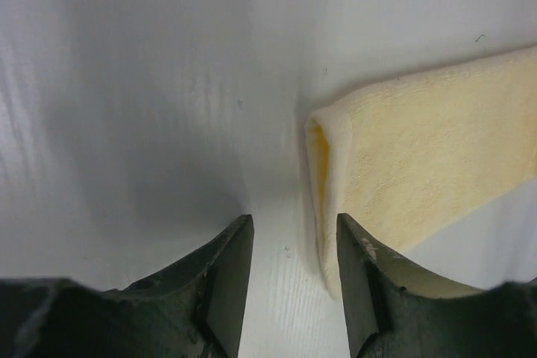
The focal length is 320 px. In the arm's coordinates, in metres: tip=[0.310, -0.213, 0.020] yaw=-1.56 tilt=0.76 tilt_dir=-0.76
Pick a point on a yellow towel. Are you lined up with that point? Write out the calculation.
Yellow towel: at (438, 137)
Going straight down, the gripper lands at: (279, 210)
Error right in the picture ≈ 0.116 m
Error up in the picture ≈ 0.022 m
Picture right, in the arm's axes = (cos(yaw), sin(yaw)) = (cos(-1.56), sin(-1.56)) = (0.011, -1.000)
Picture up, in the arm's axes = (-sin(yaw), cos(yaw)) = (1.000, 0.011)
Move = error right * picture right + error up * picture up = 0.116 * (0.011, -1.000) + 0.022 * (1.000, 0.011) = (0.023, -0.116) m
Goal = tip + move = (0.310, -0.213) + (0.023, -0.116) = (0.333, -0.329) m
Distance to move = sqrt(0.023^2 + (-0.116)^2) = 0.118 m
Lined up (within 0.02 m)? 0.118 >= 0.02, so no
